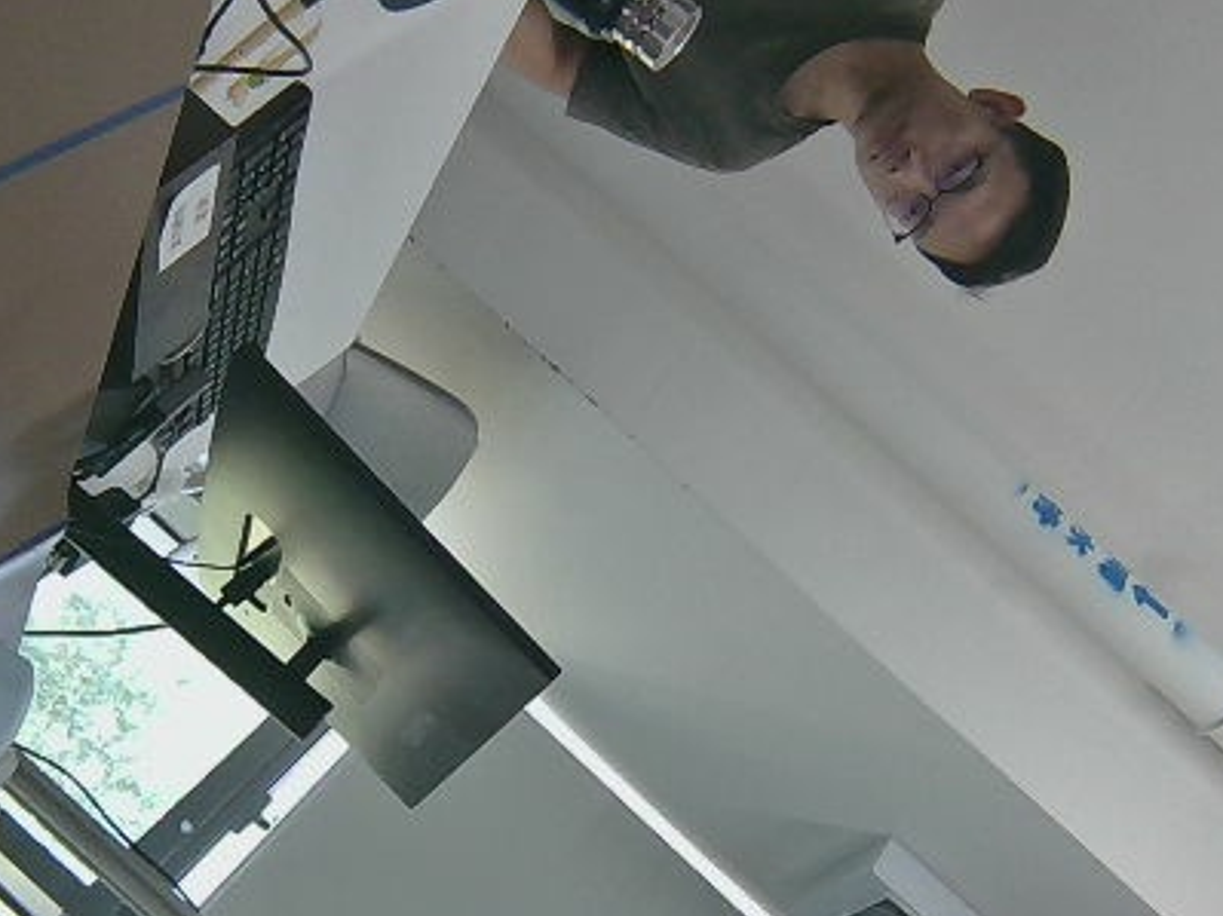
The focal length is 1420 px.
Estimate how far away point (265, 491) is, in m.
1.093
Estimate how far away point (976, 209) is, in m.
1.615
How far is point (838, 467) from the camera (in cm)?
249.1
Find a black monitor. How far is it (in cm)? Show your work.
Location: (335, 608)
Edge pixels: (207, 487), (464, 759)
Size in the image = √((464 - 207)² + (759 - 487)²) = 374 px
Actual size ≈ 30.9 cm
Distance from the camera = focal length · actual size / size in the image = 1420 · 30.9 / 374 = 117.3 cm
